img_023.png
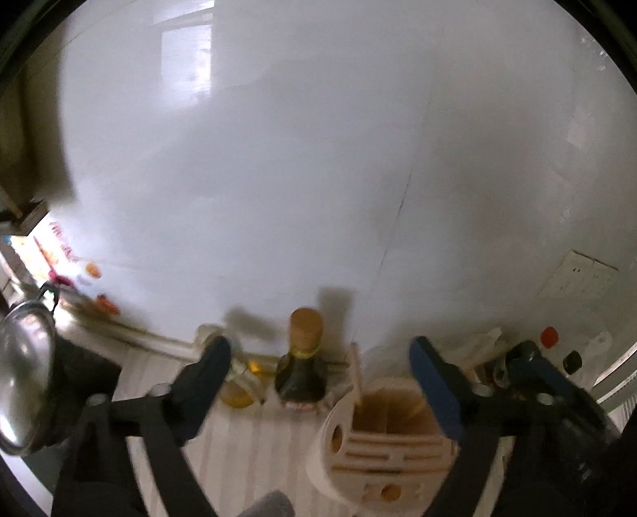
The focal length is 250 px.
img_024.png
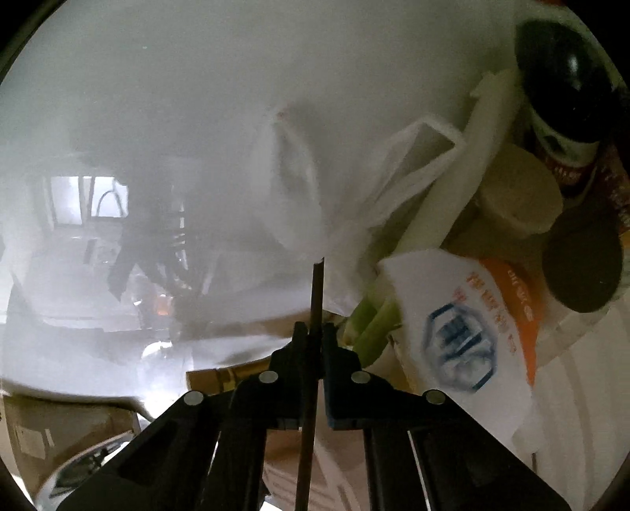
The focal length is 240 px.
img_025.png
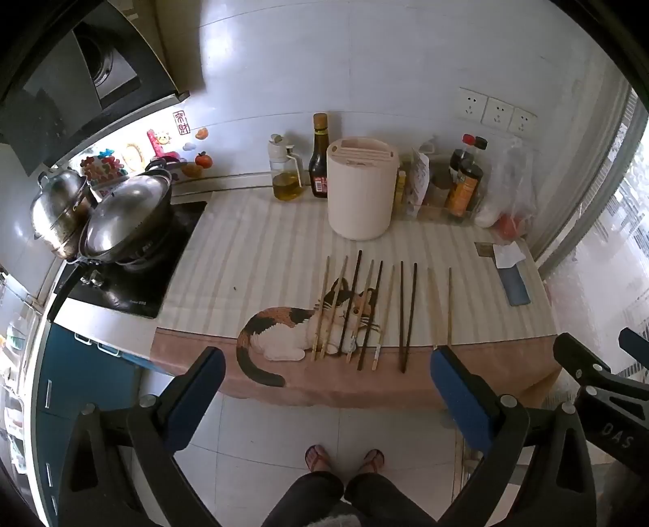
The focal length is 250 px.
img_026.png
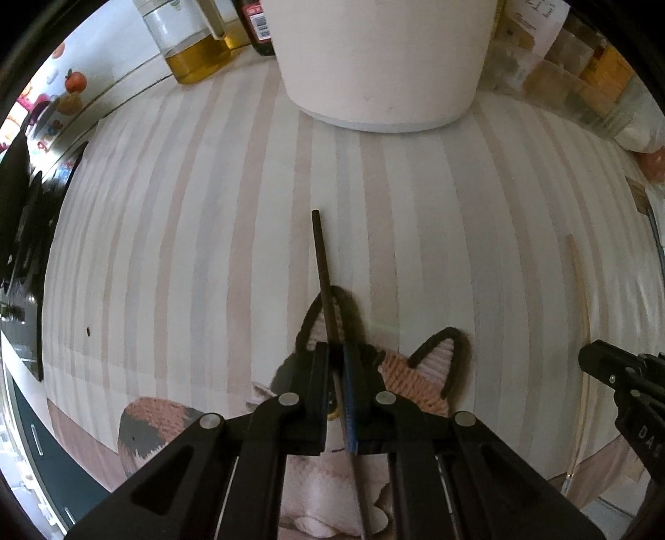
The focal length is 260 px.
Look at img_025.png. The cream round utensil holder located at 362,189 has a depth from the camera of 447 mm.
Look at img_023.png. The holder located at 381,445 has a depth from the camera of 167 mm.
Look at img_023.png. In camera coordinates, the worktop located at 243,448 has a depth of 291 mm.
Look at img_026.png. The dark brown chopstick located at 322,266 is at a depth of 136 mm.
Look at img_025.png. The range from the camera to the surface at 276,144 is 526 mm.
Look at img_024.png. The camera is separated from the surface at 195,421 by 50 mm.
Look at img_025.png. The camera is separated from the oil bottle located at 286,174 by 595 mm.
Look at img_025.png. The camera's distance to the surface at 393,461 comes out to 870 mm.
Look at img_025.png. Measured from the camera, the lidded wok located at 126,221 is 457 mm away.
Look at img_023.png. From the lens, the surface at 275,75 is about 127 mm away.
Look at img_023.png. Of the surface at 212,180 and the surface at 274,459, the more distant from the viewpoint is the surface at 274,459.
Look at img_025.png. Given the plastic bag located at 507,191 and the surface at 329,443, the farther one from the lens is the surface at 329,443.
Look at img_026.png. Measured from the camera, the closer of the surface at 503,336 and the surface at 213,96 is the surface at 503,336.
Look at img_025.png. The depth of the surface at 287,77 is 429 mm.
